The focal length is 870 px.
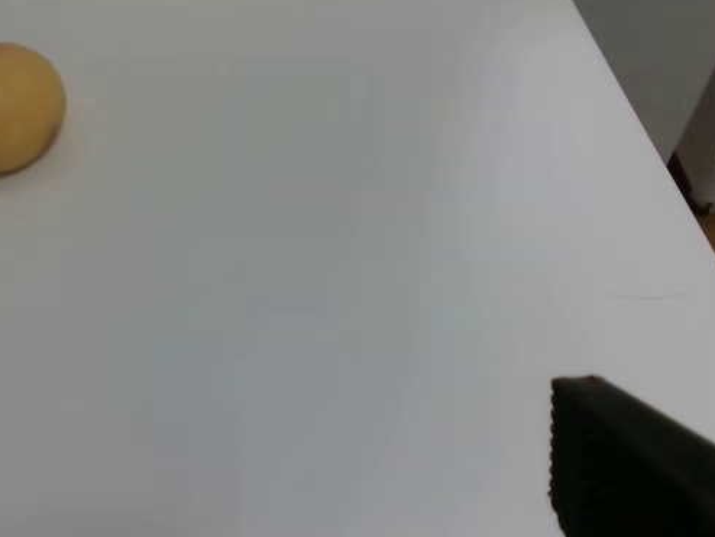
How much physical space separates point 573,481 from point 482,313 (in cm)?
25.6

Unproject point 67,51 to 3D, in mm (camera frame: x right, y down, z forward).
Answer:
(-158, -118, 474)

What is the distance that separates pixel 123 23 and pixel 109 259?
172 mm

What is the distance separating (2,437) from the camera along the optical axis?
1.075ft

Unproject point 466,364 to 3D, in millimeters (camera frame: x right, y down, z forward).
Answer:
(43, 38, 346)

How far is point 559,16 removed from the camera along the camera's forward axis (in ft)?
1.60

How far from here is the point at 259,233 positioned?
39.2 centimetres

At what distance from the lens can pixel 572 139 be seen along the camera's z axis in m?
0.43

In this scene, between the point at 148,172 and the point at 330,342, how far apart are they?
133 mm

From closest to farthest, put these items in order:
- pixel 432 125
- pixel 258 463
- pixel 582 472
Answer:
pixel 582 472 < pixel 258 463 < pixel 432 125

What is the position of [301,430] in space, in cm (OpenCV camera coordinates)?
(-2.1, 6.1, 32.8)

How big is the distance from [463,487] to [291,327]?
9.5cm

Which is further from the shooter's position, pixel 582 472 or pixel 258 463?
pixel 258 463

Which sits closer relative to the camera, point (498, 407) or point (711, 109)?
point (498, 407)

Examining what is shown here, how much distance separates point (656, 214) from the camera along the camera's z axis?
396 mm

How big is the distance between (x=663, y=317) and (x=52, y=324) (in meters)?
0.25

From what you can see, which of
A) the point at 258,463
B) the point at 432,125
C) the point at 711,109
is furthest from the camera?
the point at 711,109

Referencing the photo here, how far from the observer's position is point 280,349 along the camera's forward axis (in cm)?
35.1

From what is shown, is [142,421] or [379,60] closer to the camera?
[142,421]

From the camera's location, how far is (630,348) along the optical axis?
13.77 inches

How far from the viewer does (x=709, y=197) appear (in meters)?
1.23

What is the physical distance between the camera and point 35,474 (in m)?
0.32

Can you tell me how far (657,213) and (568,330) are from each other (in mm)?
81
